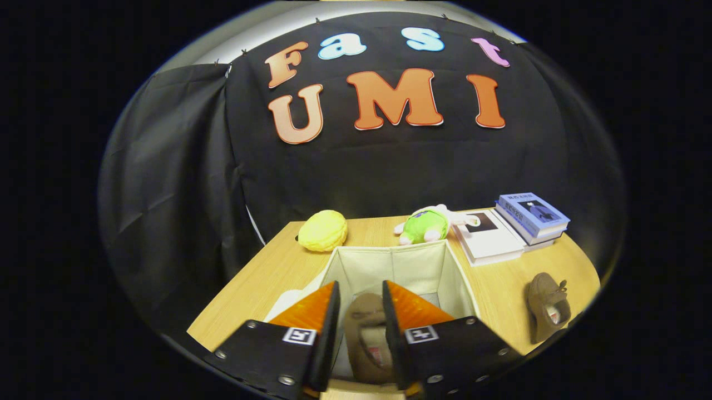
<question>How far away does pixel (372, 81) sit from the point where this was shot? (Unit: cm)</question>
<answer>56.2</answer>
<question>What's the camera depth reading for pixel (258, 128)? (Unit: cm)</question>
<answer>71.5</answer>
<question>If I'm looking through this camera, how far away is pixel (401, 136)? (Unit: cm)</question>
<answer>65.7</answer>
<question>Can you tell how far pixel (362, 151) is from the camera? (Unit: cm)</question>
<answer>70.8</answer>
<question>please estimate depth for pixel (327, 144)
(Unit: cm)</question>
<answer>71.6</answer>
